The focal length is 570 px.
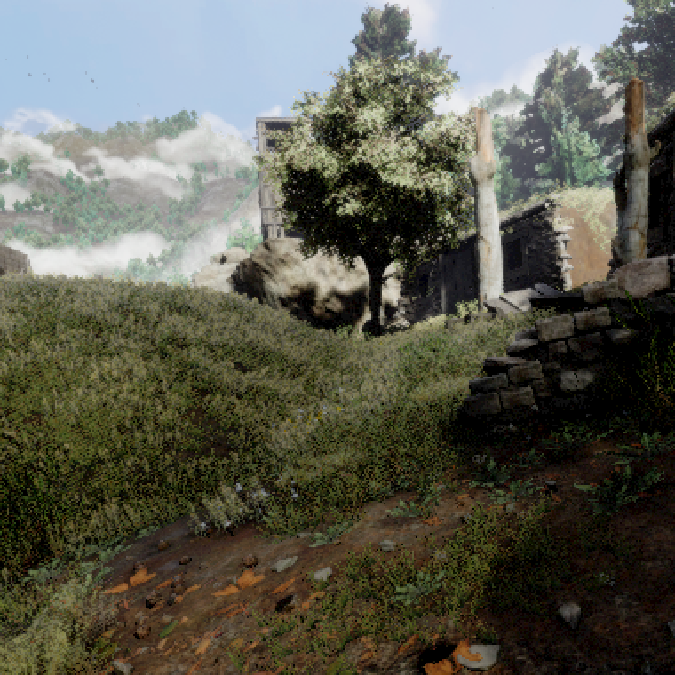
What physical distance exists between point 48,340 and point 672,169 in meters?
9.34

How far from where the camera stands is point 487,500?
261 centimetres

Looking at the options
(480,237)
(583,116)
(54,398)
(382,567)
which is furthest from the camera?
(583,116)

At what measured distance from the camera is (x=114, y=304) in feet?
25.5

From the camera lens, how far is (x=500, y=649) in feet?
5.02

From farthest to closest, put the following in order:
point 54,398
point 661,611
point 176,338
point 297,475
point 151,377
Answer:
point 176,338 → point 151,377 → point 54,398 → point 297,475 → point 661,611

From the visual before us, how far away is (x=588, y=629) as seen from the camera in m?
1.49

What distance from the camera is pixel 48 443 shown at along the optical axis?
16.6 ft

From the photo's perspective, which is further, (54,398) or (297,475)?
(54,398)

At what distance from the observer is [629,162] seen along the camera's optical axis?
4878 millimetres

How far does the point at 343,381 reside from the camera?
7860 mm

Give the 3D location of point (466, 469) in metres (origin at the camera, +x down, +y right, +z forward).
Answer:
(0.76, 0.74, 3.12)

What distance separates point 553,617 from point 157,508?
335 centimetres

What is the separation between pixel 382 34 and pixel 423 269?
22683 mm

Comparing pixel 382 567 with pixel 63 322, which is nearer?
pixel 382 567

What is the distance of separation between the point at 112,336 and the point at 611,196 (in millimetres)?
16092

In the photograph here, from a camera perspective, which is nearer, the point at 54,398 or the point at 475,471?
the point at 475,471

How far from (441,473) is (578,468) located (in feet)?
2.32

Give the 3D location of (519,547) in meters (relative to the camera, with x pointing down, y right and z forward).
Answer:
(0.77, 0.66, 1.92)

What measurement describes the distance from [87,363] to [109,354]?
37 centimetres

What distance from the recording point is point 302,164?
15857mm

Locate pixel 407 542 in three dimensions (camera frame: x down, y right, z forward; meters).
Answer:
(0.92, 0.32, 2.43)

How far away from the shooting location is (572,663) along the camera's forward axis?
1.38m
